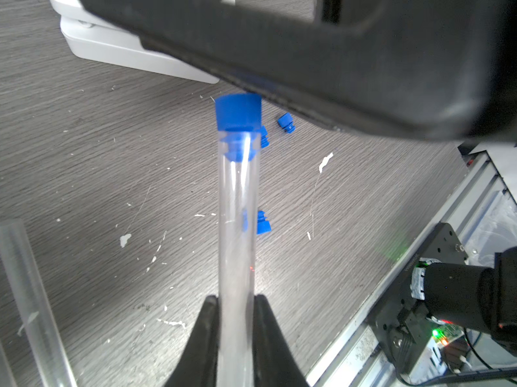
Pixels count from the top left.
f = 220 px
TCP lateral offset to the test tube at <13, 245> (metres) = left 0.154
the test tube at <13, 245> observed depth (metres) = 0.155
